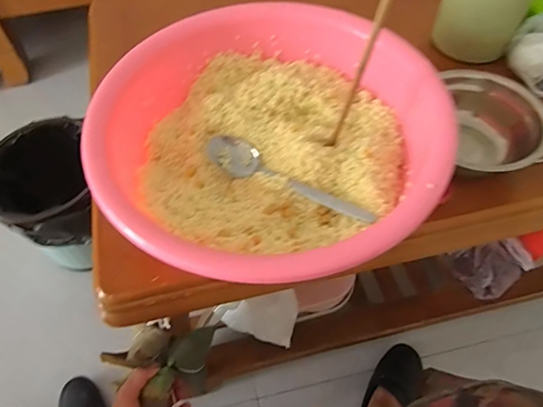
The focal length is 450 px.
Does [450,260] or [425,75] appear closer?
[425,75]

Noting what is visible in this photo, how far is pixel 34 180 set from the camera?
813mm

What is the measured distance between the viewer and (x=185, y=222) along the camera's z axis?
421 millimetres

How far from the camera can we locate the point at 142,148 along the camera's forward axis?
1.658 ft

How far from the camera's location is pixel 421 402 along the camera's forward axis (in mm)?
539

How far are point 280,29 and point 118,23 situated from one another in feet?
1.166

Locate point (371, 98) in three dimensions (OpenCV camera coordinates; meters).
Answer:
(0.116, -0.122, 0.521)

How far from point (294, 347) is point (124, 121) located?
0.487 meters

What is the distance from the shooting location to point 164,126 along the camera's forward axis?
522 millimetres

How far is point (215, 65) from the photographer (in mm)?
544

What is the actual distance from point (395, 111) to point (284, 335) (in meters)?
0.407

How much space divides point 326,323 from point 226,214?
43.1 cm

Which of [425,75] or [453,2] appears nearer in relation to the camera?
[425,75]

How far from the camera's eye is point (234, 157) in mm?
482

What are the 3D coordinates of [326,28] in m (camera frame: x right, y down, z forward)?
(0.066, -0.209, 0.528)

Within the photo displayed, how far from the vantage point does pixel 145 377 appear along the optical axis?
524 mm

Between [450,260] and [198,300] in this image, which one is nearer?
[198,300]

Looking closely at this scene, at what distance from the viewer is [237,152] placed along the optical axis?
482 mm

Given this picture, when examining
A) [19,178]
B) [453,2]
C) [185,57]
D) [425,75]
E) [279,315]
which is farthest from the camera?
[19,178]

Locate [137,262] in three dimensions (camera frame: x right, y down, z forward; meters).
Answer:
(-0.142, 0.063, 0.467)

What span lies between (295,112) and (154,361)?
34.4 centimetres

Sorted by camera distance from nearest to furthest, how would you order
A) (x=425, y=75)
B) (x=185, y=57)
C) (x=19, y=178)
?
(x=425, y=75) < (x=185, y=57) < (x=19, y=178)

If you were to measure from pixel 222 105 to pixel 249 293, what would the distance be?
212 mm
